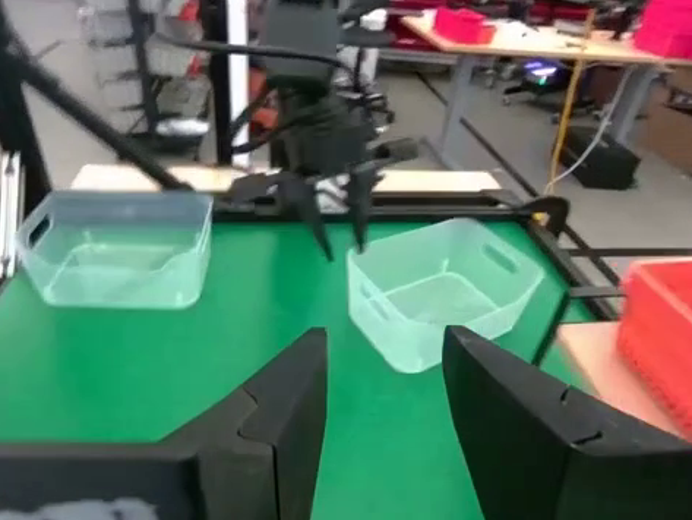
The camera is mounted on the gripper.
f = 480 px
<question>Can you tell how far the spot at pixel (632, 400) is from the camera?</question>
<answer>Its depth is about 0.300 metres.</answer>
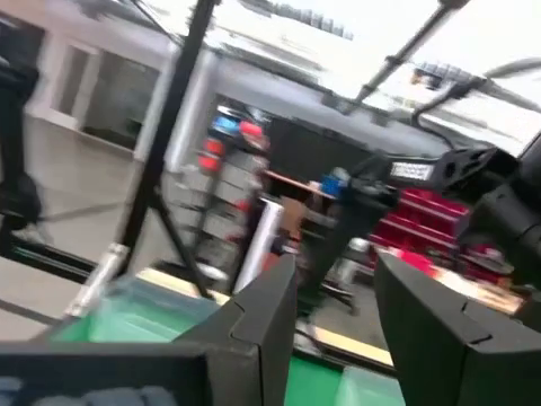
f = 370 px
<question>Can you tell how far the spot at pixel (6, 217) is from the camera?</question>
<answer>Its depth is about 0.721 metres.</answer>
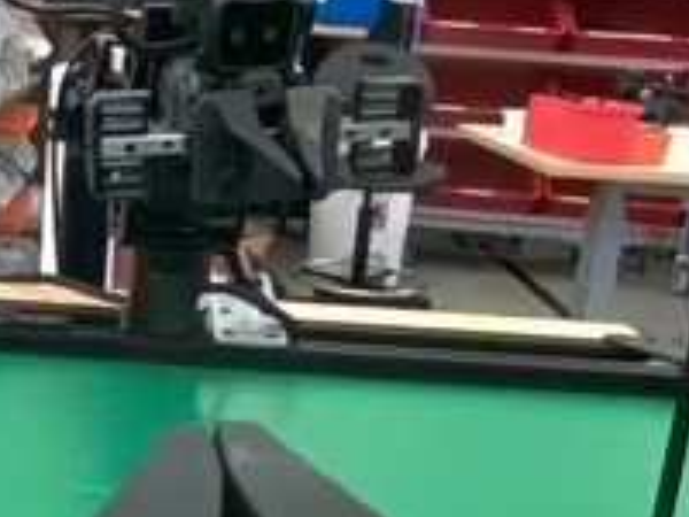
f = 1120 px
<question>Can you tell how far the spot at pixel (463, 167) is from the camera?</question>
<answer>Its depth is about 4.060 metres.</answer>
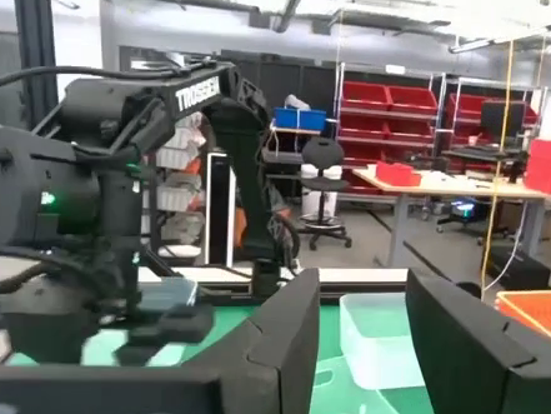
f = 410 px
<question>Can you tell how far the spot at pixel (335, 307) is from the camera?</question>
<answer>Its depth is about 0.751 metres.</answer>
